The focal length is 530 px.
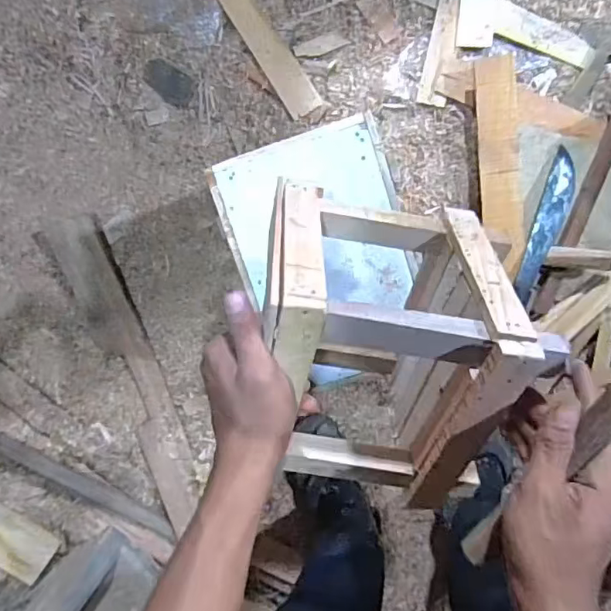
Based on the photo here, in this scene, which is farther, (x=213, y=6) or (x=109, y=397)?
(x=109, y=397)

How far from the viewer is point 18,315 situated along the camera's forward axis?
889 mm

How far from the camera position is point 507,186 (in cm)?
82.5

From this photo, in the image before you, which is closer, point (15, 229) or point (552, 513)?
point (552, 513)

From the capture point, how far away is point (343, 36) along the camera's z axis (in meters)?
0.834

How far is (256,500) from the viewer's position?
0.344m

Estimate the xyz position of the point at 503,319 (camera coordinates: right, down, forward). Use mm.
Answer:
(132, 8, 365)

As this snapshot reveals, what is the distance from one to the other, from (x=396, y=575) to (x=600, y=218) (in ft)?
2.362

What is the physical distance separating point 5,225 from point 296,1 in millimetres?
606

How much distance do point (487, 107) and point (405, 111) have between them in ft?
0.405

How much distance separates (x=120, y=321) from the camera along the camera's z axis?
0.910m

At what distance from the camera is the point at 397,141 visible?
2.839 ft

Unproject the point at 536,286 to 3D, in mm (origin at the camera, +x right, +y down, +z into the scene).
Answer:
(367, -32, 873)

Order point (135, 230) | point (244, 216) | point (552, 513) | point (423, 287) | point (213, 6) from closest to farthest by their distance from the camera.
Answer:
point (552, 513)
point (423, 287)
point (244, 216)
point (213, 6)
point (135, 230)

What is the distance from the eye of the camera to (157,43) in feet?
2.680

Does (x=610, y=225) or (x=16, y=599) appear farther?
(x=16, y=599)

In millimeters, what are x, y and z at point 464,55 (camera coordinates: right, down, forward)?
(251, -399, 844)

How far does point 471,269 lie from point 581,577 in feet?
0.673

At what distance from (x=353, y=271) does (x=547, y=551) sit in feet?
1.141

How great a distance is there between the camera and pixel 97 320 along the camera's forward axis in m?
0.908

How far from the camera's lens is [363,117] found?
585 millimetres

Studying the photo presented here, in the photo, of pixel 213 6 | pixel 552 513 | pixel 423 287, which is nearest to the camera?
pixel 552 513

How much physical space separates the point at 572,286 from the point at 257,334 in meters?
0.733
